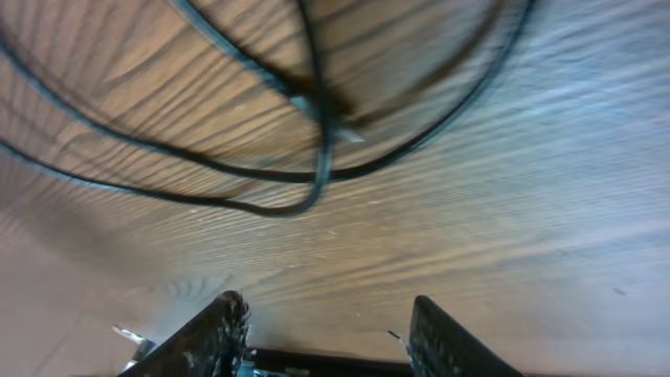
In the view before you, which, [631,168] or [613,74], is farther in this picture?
[631,168]

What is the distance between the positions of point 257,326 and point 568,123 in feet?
1.315

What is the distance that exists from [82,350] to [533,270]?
926 millimetres

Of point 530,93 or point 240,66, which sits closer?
point 530,93

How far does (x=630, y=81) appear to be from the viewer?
9.5 centimetres

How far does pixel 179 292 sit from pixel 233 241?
20.6 cm

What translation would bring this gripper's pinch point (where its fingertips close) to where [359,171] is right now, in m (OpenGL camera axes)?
(0.013, 0.042, -0.059)

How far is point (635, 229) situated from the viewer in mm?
136

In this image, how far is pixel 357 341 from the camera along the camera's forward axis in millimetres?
354

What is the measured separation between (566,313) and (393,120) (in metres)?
0.169

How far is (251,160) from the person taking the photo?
0.557 ft

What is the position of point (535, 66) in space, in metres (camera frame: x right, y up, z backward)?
(0.060, 0.036, -0.099)

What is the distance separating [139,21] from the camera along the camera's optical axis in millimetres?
125

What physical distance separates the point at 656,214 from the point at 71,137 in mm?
290

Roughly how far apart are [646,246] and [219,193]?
0.210 metres

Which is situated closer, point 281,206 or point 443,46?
point 443,46

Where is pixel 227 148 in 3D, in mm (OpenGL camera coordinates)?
(-51, 19, -167)

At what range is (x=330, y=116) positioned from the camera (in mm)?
135

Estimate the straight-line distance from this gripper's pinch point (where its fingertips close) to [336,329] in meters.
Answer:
0.271

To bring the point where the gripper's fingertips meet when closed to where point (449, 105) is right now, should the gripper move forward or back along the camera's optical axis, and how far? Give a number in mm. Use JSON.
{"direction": "forward", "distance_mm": 22}

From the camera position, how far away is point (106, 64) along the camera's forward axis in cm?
14.6

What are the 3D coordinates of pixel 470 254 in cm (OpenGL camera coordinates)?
(7.4, -3.6, -18.1)

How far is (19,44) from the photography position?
0.152 metres

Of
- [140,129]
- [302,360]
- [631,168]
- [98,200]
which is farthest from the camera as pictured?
[302,360]

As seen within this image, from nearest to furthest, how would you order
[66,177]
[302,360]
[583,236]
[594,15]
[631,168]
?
[594,15] < [631,168] < [583,236] < [66,177] < [302,360]

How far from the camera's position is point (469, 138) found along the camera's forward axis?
12.5 cm

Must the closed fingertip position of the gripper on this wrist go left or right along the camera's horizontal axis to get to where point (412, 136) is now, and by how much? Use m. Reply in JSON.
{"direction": "right", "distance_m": 0.031}
